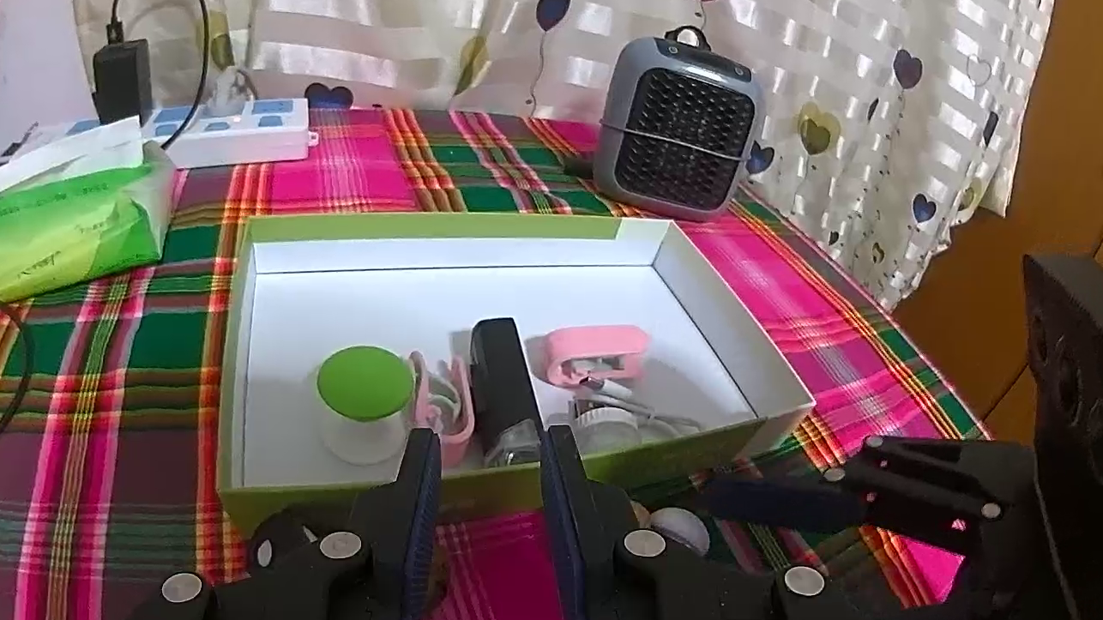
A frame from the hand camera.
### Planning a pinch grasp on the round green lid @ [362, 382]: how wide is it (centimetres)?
3.4

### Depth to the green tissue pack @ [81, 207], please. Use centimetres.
22.0

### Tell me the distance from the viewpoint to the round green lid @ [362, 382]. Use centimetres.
17.9

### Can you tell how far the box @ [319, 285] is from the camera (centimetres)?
25.7

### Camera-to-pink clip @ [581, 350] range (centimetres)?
22.6

